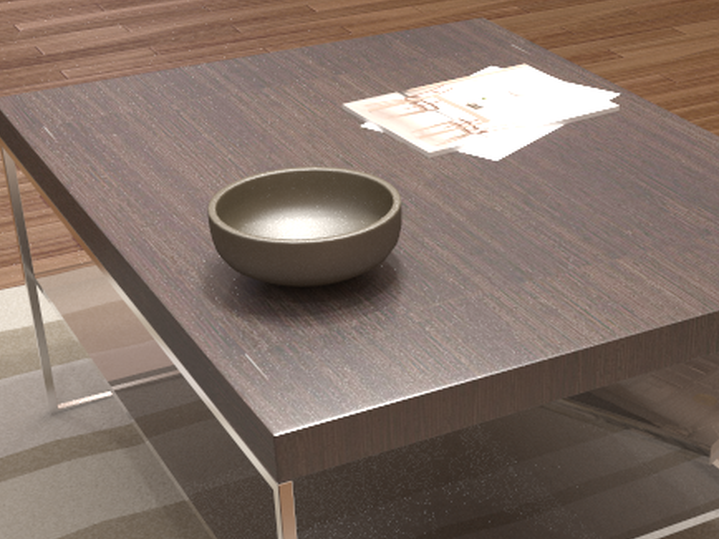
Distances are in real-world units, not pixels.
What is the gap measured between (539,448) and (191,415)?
1.56 feet

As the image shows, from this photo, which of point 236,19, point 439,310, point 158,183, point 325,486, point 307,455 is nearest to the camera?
point 307,455

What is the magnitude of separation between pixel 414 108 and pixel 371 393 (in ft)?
2.68

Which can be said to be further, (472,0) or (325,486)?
(472,0)

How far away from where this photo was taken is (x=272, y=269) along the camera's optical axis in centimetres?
162

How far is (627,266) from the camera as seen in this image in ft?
5.58

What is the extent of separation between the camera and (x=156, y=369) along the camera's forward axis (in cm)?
213

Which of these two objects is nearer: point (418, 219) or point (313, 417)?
point (313, 417)

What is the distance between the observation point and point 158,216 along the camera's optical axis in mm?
1884

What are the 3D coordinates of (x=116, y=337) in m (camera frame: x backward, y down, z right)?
(-2.22, 0.10, -0.36)

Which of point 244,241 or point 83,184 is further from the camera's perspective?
point 83,184

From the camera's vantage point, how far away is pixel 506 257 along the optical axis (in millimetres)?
1735

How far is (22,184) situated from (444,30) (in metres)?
1.34

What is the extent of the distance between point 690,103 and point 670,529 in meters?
2.32

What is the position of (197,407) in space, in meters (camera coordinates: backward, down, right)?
(-2.02, 0.19, -0.22)

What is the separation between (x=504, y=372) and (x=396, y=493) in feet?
1.23

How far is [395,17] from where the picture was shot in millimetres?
4646

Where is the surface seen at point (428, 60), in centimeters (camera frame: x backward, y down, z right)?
(-242, -34, 11)

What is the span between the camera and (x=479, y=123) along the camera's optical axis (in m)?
2.13

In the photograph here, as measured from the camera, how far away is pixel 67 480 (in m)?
2.36

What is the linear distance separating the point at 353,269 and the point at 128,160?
55 cm

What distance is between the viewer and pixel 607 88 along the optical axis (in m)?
2.27

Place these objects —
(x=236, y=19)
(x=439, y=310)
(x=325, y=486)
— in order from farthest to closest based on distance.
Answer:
(x=236, y=19) > (x=325, y=486) > (x=439, y=310)
